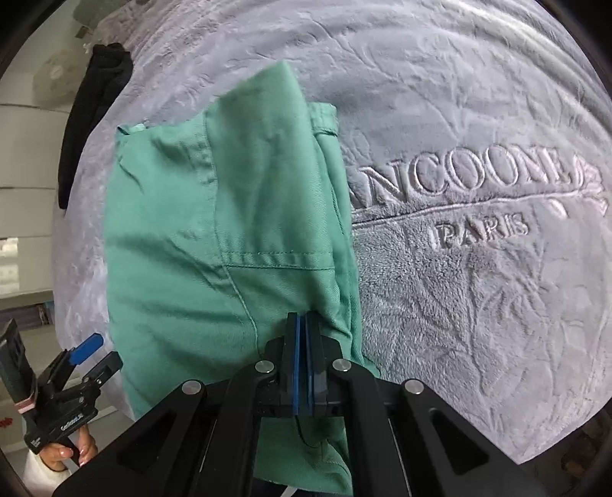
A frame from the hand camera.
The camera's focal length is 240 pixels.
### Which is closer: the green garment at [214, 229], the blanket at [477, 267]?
the blanket

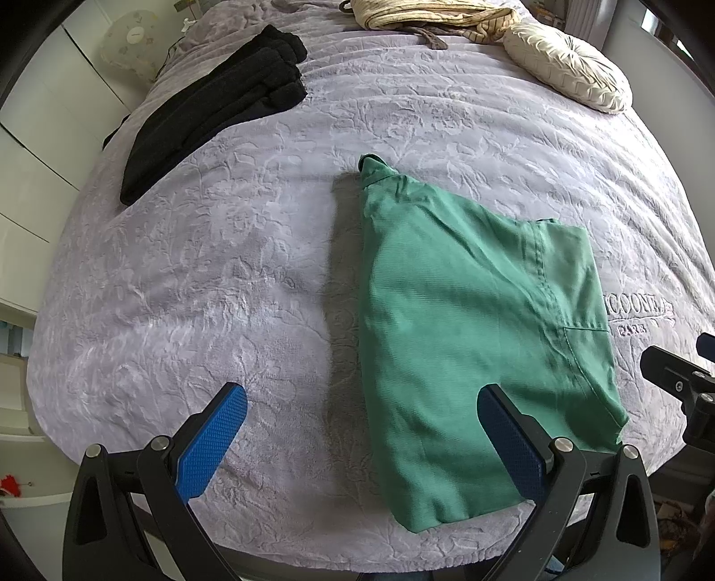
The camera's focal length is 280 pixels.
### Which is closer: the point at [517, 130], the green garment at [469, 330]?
the green garment at [469, 330]

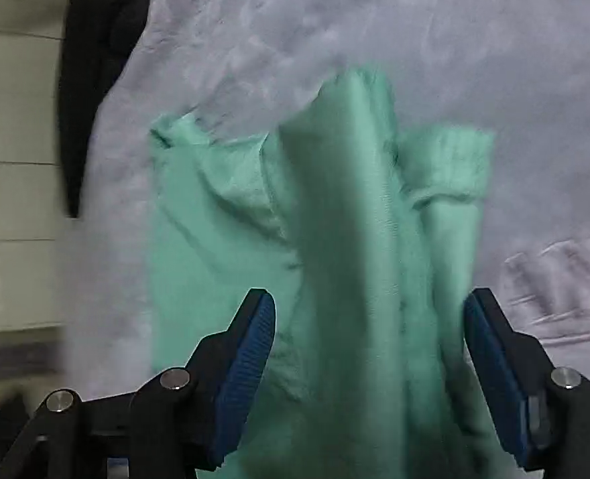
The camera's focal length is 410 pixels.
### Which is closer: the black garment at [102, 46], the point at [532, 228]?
the point at [532, 228]

